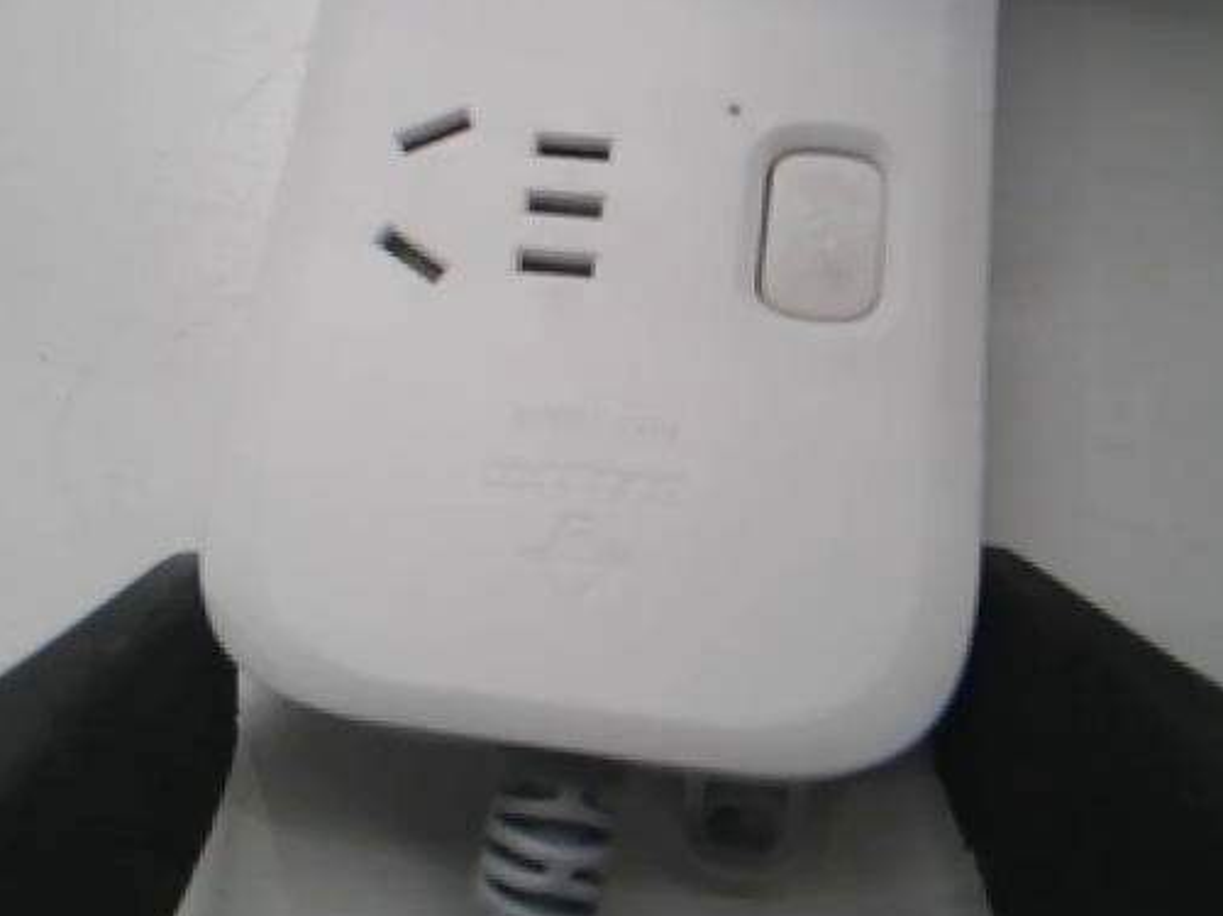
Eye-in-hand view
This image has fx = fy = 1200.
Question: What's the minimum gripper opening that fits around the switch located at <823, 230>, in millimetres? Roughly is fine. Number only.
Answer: 11

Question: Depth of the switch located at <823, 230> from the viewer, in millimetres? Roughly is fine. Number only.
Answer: 108

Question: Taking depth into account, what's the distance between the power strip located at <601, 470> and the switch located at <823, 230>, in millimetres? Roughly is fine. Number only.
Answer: 30

